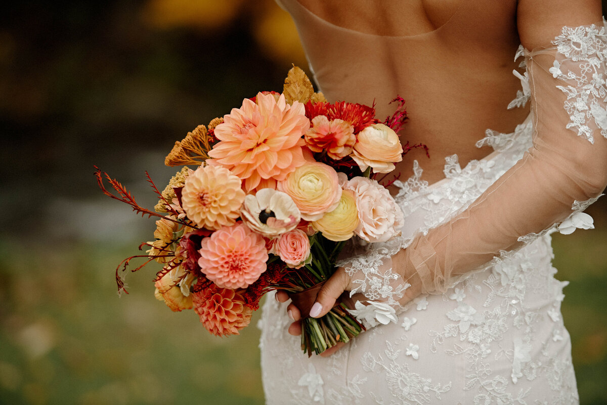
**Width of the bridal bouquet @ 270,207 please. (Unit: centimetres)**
About 34.6cm.

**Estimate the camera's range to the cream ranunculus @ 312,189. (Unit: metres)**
About 0.709m.

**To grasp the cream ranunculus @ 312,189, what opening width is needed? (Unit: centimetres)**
About 5.6cm.

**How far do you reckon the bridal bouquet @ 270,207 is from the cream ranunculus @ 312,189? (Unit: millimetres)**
About 45mm.

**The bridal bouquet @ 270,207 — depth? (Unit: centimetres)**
About 70.5cm.

